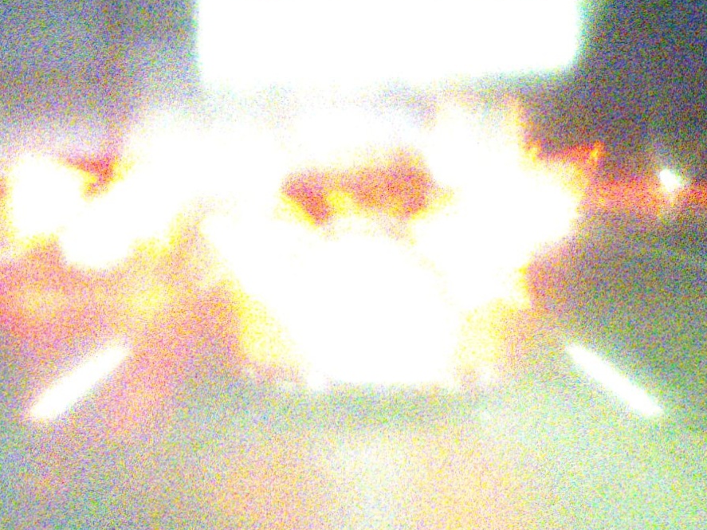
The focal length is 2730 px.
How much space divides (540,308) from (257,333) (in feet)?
5.15

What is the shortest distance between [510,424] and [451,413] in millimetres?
369

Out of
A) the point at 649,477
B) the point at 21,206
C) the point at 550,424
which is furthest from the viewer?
the point at 21,206

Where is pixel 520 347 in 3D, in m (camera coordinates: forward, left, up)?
(15.05, -0.92, -0.45)

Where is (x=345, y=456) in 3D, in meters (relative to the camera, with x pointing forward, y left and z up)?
(14.77, 0.04, -1.03)

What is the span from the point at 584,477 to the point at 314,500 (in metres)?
1.70

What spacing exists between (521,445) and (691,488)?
2.04 metres

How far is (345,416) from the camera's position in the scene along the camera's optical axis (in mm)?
14996

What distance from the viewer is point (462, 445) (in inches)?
584

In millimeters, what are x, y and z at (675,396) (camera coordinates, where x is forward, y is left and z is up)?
(17627, -2068, -841)

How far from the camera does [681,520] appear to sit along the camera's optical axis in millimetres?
12052

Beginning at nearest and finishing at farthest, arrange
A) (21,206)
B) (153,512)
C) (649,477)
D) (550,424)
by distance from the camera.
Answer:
(153,512)
(649,477)
(550,424)
(21,206)

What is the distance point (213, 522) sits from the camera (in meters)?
11.6

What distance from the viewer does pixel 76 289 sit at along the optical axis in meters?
32.9

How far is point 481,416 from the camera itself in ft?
49.3

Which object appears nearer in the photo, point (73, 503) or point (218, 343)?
point (73, 503)

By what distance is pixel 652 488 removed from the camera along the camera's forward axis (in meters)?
12.9

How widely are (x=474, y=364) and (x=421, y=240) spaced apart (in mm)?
743

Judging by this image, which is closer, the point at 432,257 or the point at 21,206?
the point at 432,257

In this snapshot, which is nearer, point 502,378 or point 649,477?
point 649,477

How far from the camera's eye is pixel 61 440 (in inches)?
579

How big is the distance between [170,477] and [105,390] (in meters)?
5.75

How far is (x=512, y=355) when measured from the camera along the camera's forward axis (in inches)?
594
